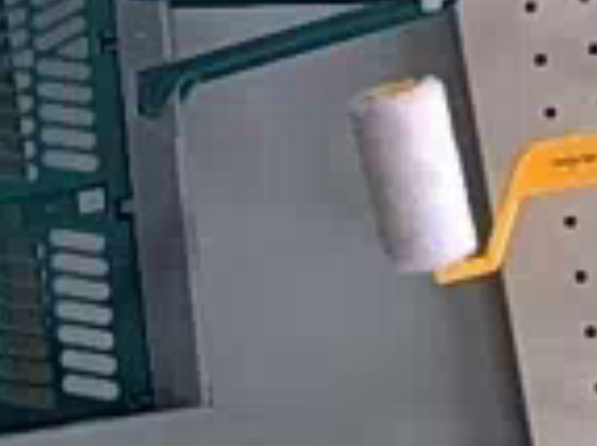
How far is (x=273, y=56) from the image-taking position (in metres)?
0.350

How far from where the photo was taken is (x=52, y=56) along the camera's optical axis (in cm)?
36.8

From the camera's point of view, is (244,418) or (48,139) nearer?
(48,139)

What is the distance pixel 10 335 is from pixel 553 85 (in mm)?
279

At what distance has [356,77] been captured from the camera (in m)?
0.513

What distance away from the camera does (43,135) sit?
0.369 metres

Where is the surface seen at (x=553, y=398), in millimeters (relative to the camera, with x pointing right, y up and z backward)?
(131, -91, -456)

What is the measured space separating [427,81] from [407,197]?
5.1 cm

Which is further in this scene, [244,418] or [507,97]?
[244,418]

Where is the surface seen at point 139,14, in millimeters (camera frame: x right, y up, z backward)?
(-58, 80, -359)

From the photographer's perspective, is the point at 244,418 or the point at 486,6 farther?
the point at 244,418

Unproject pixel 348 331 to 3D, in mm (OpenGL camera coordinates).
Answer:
(30, -60, -511)

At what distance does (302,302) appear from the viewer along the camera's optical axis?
1.698ft

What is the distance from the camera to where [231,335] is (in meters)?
0.527

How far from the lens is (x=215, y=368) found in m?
0.529

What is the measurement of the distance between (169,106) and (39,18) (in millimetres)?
66

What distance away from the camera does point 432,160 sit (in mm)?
383

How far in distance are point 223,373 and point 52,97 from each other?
216 millimetres

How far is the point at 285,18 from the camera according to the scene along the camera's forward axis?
52.5 centimetres

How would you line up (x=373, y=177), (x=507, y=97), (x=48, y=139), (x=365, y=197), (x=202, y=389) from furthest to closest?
(x=365, y=197)
(x=507, y=97)
(x=373, y=177)
(x=48, y=139)
(x=202, y=389)

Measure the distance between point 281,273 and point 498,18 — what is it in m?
0.186

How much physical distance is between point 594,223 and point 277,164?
181mm

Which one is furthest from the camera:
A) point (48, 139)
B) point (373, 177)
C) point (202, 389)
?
point (373, 177)
